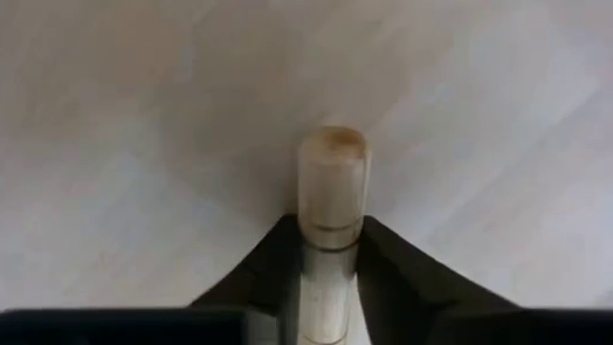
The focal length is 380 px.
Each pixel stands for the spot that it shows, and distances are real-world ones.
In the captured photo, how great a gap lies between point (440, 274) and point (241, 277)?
3.6cm

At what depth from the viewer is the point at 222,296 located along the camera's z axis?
0.201 ft

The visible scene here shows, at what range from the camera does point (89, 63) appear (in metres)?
0.070

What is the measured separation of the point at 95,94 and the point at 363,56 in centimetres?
5.7

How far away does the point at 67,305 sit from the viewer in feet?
0.333

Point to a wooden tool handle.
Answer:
[331, 206]

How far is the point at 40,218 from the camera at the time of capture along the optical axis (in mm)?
85

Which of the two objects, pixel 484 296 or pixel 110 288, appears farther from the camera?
pixel 110 288

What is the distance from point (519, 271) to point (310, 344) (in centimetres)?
8.7

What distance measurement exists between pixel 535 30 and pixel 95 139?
0.104 metres

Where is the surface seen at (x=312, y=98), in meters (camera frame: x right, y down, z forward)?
(0.001, -0.017, 0.086)

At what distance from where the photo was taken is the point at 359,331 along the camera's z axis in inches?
5.43

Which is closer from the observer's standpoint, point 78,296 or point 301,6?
point 301,6

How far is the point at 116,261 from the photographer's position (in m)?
0.097

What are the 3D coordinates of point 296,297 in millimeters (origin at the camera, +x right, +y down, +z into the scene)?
(-2, 26, 80)

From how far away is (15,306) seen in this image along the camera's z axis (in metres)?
0.098

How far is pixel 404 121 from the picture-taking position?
0.314 ft
